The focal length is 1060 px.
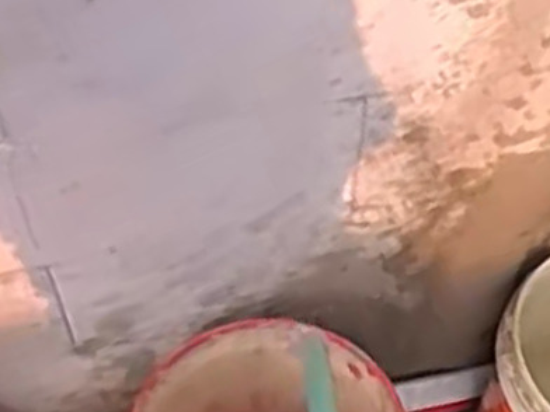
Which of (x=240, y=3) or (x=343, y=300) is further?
(x=343, y=300)

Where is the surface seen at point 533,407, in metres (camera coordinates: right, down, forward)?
(0.298, 0.231, 1.193)

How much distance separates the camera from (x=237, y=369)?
1314mm

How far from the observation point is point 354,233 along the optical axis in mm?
1206

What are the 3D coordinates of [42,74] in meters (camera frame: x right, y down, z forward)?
(-0.188, -0.106, 0.879)

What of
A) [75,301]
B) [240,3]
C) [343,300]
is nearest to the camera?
[240,3]

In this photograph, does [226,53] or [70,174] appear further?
[70,174]

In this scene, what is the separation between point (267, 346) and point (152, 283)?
16.9 cm

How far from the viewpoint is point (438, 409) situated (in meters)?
1.573

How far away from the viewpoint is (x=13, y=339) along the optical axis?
4.057 feet

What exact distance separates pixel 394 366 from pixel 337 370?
0.288 m

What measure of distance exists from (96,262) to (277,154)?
0.798 feet

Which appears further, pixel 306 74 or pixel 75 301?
pixel 75 301

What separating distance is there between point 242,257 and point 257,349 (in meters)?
0.142

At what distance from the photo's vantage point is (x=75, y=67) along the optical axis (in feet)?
2.883

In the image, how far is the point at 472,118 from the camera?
105.5 cm

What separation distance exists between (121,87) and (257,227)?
0.298 metres

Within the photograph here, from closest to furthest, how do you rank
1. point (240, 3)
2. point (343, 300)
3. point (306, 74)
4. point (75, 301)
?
point (240, 3)
point (306, 74)
point (75, 301)
point (343, 300)

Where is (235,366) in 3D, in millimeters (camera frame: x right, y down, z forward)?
(-50, 200, 1308)

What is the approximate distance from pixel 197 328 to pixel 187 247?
180 millimetres

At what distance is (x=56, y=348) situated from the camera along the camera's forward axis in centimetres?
127.3

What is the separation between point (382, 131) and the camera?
3.466 ft

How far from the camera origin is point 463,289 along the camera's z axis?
1.358 metres
